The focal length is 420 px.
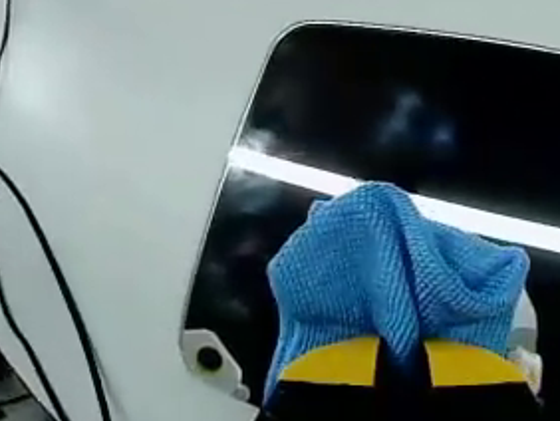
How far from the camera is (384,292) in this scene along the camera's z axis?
3.96 inches

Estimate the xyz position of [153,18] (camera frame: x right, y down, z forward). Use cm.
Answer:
(-8.3, -11.3, 23.1)

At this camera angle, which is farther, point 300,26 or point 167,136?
point 167,136

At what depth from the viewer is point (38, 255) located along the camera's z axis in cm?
23.4

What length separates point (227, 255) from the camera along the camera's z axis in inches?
6.65

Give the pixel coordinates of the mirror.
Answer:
[557,147]

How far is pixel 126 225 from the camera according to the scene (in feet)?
0.66

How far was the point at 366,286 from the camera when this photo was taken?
105 mm

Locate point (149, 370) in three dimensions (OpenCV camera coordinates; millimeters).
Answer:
(-64, 75, 181)

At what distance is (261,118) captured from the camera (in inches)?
6.91

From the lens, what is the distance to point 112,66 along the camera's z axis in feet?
0.78

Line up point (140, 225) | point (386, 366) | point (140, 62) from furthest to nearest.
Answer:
point (140, 62)
point (140, 225)
point (386, 366)

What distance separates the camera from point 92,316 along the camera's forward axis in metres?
0.20

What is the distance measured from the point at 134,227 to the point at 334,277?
4.94 inches

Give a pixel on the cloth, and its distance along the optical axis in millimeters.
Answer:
[394,265], 100 millimeters

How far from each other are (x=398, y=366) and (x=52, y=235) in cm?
21.5

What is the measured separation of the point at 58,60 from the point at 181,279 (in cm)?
21.1

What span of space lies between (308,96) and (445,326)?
107 mm

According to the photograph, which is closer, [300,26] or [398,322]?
[398,322]
